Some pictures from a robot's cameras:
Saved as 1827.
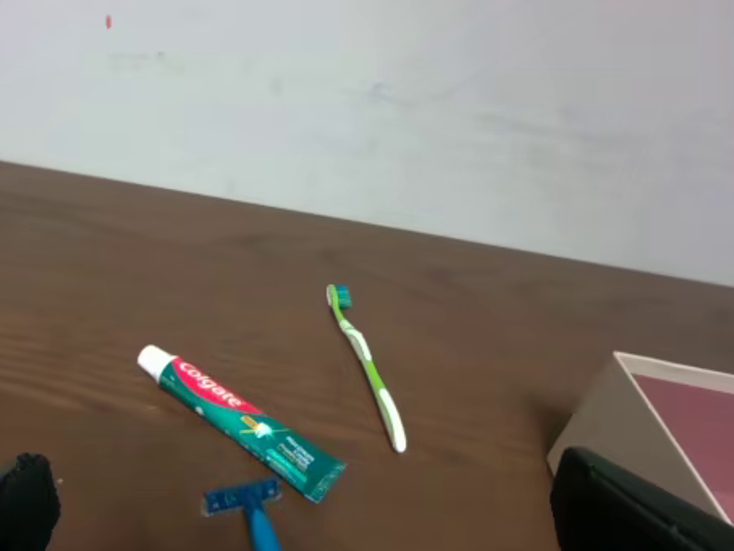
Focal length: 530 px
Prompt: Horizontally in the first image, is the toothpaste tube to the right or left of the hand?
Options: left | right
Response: left

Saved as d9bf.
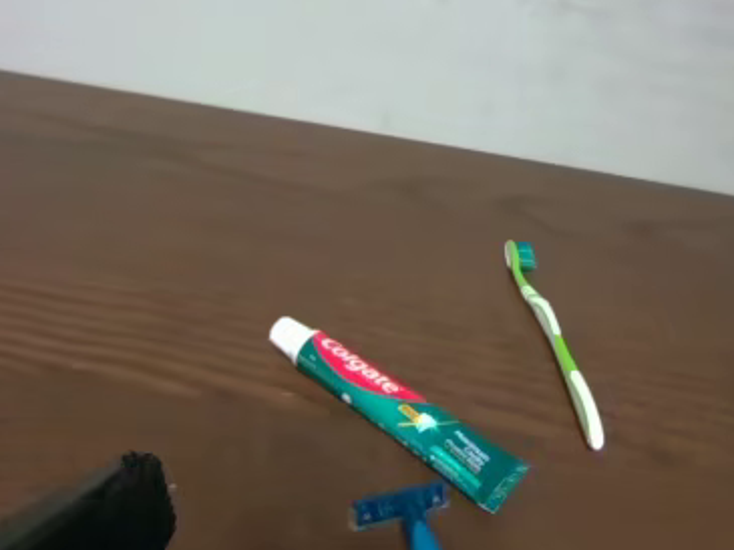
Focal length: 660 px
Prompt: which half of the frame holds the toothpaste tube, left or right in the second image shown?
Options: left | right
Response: right

